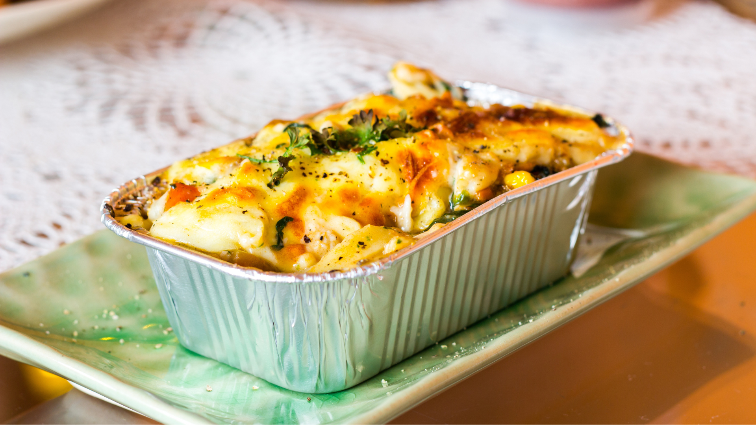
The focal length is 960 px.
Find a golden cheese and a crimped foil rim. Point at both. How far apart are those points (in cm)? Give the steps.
Golden cheese: pixel (361, 176), depth: about 29.9 cm
Crimped foil rim: pixel (379, 262), depth: about 26.2 cm
Gap across the image: about 2.5 cm
Depth gap = 29.9 - 26.2 = 3.7 cm
Straight-line distance = sqrt(gap across the image^2 + depth gap^2) = sqrt(2.5^2 + 3.7^2) = 4.5 cm
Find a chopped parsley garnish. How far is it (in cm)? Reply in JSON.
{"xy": [338, 139], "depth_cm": 31.6}
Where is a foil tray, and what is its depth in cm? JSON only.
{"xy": [380, 289], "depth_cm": 27.5}
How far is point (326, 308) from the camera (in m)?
0.27
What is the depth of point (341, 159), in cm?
30.5
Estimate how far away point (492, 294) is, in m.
0.33
